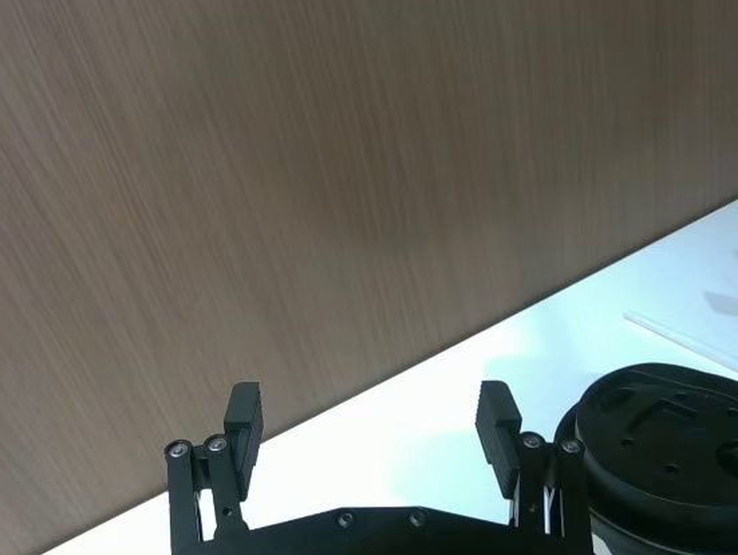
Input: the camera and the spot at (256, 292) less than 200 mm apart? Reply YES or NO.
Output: NO
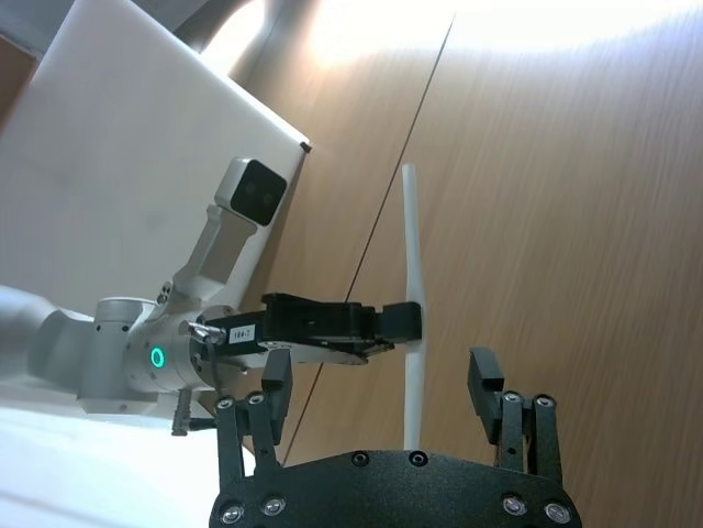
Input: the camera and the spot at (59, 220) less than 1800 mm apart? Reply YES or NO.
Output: YES
